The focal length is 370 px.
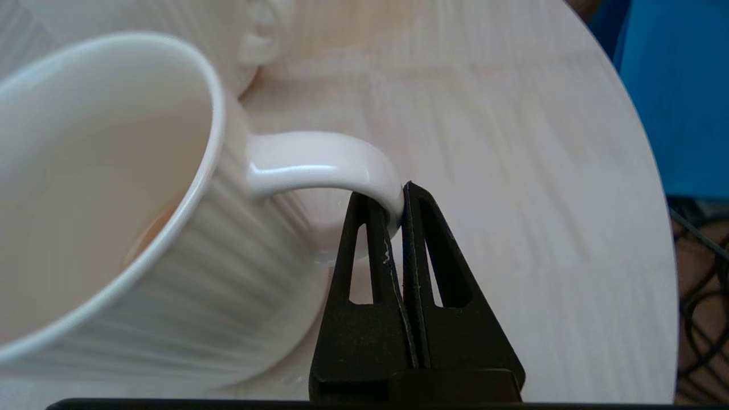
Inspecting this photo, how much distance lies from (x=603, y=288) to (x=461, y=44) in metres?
0.16

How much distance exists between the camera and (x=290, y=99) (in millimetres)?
213

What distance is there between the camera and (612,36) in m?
0.44

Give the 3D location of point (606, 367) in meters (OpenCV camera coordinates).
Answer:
(0.097, 0.064, 0.146)

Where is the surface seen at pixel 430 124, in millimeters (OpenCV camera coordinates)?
(35, -45, 201)

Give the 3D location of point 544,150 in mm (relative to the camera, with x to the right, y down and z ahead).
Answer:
(93, -29, 190)

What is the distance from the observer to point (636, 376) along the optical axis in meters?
0.14

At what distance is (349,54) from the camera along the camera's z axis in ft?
0.74

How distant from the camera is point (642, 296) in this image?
15.5 cm

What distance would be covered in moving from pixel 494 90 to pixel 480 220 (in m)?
0.08

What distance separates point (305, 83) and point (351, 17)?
0.200 ft

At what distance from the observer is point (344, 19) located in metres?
0.24

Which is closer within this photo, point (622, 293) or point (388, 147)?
point (622, 293)

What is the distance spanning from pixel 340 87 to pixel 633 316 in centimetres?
18.3

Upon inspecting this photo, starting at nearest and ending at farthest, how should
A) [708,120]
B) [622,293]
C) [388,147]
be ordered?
[622,293]
[388,147]
[708,120]

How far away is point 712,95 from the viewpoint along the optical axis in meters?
0.40

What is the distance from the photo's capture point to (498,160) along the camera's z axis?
0.620ft

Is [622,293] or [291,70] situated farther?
[291,70]

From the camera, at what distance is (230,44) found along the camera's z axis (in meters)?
0.18

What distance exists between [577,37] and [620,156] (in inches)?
3.41

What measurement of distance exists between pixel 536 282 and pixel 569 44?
15.0 centimetres

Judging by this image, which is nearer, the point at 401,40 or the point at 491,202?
the point at 491,202

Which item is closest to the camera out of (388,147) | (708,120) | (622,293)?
(622,293)
